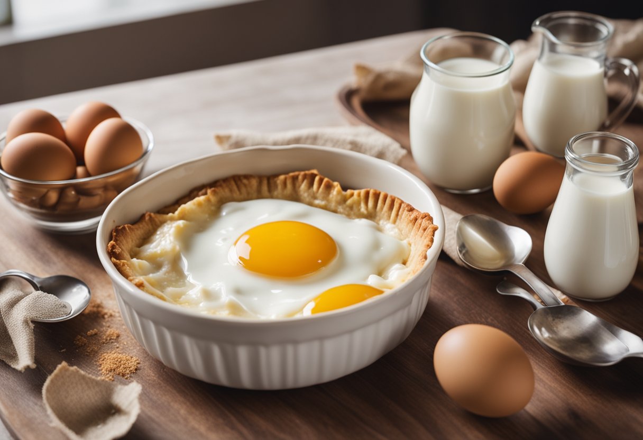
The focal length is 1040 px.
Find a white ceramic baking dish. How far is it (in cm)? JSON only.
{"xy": [284, 336], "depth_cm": 54.1}
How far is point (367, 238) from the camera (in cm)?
63.8
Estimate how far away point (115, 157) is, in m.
0.694
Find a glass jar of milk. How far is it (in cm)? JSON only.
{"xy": [595, 218], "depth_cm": 59.9}
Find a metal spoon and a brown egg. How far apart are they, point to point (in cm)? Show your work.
Metal spoon: at (499, 250), depth ≈ 66.3 cm
Brown egg: at (484, 370), depth ≈ 53.5 cm
Gap in the image plane ≈ 6.5 cm
Depth gap = 66.3 − 53.5 = 12.8 cm
Distance = √(gap in the image plane² + depth gap²) = √(6.5² + 12.8²) = 14.4 cm
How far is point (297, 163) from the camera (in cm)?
69.5
